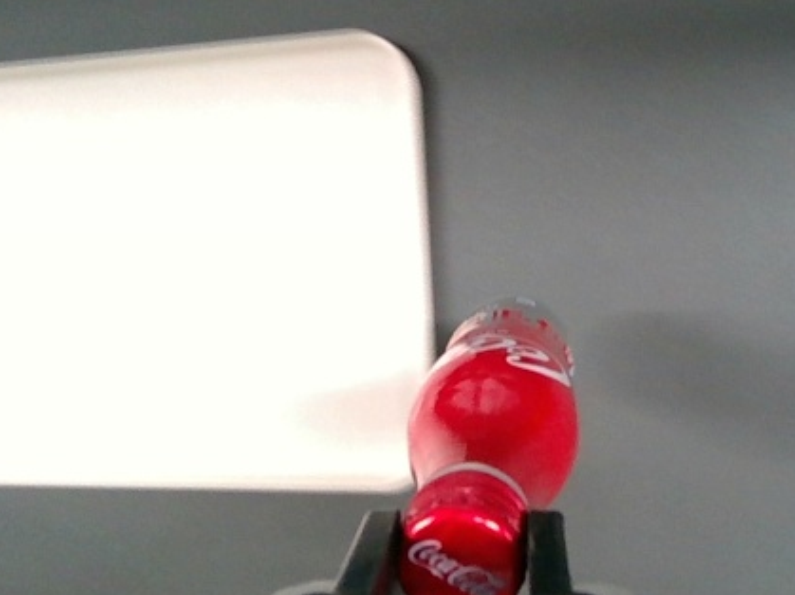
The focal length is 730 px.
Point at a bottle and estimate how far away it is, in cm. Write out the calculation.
Pixel: (494, 429)
Endpoints: (410, 456), (571, 466)
Size in pixels = √((571 - 410)² + (466 - 456)²) = 161 px
Actual size ≈ 4.6 cm
Distance from the camera = focal length · actual size / size in pixels = 730 · 4.6 / 161 = 20.9 cm
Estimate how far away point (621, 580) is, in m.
0.429
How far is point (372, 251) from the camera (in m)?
0.428
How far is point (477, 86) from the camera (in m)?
0.413
